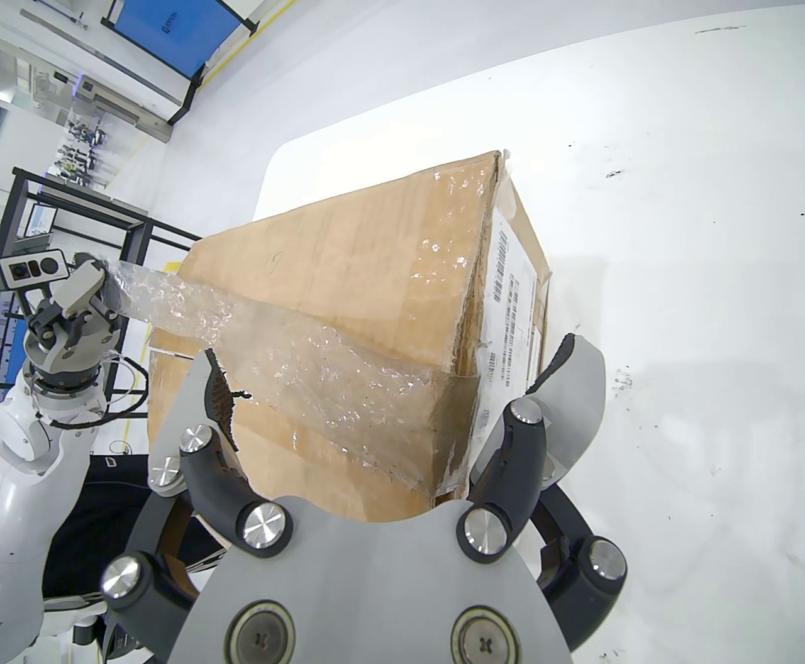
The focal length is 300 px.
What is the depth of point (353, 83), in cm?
156.5
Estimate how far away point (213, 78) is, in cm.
307.7
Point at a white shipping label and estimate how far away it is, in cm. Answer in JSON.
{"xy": [504, 351], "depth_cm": 14.8}
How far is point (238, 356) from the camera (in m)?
0.188
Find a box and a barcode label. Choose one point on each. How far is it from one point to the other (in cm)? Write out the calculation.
Box: at (429, 268), depth: about 13.4 cm
Barcode label: at (501, 238), depth: about 13.0 cm
Offset in the image plane: about 3.5 cm
Depth offset = 13.4 - 13.0 = 0.4 cm
Distance = sqrt(offset in the image plane^2 + depth offset^2) = sqrt(3.5^2 + 0.4^2) = 3.5 cm
